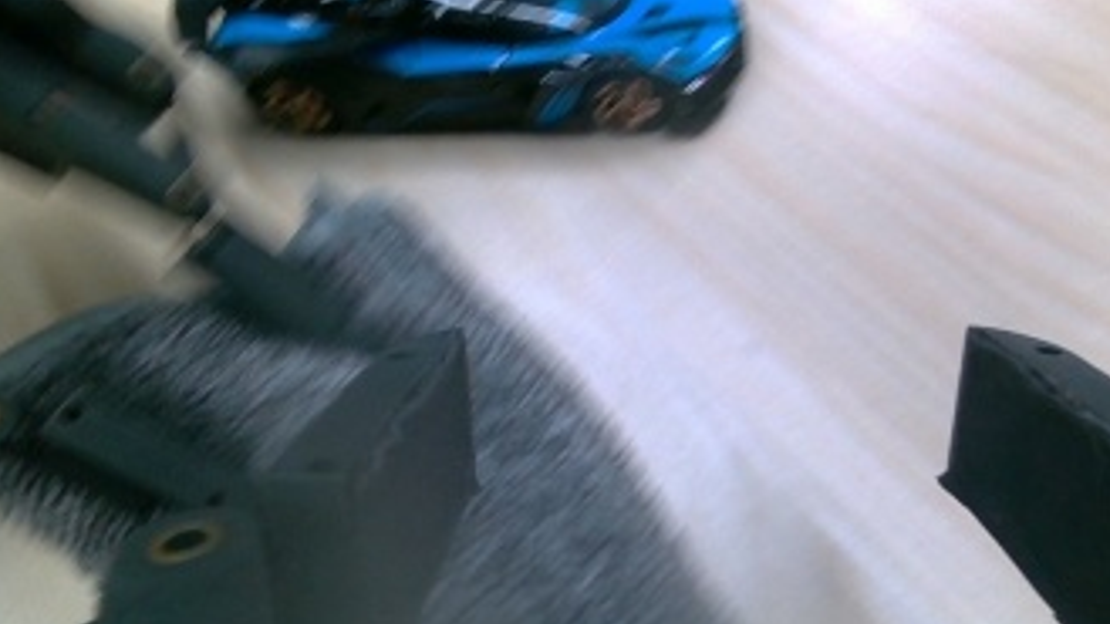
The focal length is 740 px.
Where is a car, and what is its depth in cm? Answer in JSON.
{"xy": [379, 28], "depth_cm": 18.8}
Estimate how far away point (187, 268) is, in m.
0.128
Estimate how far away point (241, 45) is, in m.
0.186
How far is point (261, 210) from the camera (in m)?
0.196
